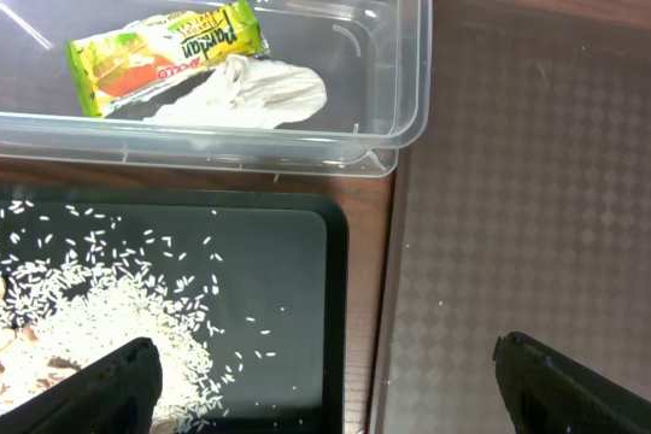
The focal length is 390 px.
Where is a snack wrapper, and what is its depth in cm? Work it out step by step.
Pixel: (133, 60)
Endpoints: (76, 82), (258, 26)
Span in the image = sqrt((258 - 76)**2 + (82 - 26)**2) = 190 px
Real span ~ 13.2 cm
Distance = focal length * real span / span in the image = 390 * 13.2 / 190 = 27.1 cm
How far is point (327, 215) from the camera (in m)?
0.30
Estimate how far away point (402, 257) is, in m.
0.31
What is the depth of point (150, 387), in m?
0.09
